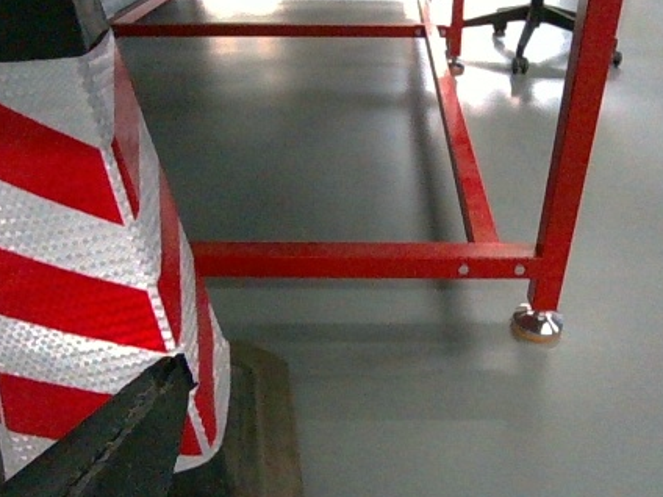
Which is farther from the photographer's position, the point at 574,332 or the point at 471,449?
the point at 574,332

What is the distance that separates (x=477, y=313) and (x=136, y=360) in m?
0.571

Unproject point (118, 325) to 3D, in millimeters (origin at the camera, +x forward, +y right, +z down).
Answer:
(564, -185, 67)

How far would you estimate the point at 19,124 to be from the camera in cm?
48.3

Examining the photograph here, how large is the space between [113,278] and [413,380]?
0.467 metres

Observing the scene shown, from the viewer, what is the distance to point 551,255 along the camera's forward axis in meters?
0.848

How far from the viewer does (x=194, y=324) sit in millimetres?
635

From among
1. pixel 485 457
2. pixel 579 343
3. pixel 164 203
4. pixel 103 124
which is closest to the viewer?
pixel 103 124

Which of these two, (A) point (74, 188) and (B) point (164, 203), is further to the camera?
(B) point (164, 203)

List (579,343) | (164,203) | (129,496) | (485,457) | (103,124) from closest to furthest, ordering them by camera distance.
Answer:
1. (129,496)
2. (103,124)
3. (164,203)
4. (485,457)
5. (579,343)

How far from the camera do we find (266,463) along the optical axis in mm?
733

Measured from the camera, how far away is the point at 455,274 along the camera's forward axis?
869mm

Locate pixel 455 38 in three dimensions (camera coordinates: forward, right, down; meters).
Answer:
(1.943, 0.395, -0.669)

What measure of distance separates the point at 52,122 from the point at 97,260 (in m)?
0.117

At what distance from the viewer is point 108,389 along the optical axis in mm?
590

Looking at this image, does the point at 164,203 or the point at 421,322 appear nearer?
the point at 164,203

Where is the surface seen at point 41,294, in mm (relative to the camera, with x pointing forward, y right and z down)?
(542, -240, 38)

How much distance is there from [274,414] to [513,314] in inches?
15.83

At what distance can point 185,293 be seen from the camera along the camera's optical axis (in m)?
0.619

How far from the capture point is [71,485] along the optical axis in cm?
7.2

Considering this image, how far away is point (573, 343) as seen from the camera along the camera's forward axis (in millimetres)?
915

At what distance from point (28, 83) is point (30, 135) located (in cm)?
3.9

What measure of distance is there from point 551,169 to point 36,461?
803 millimetres
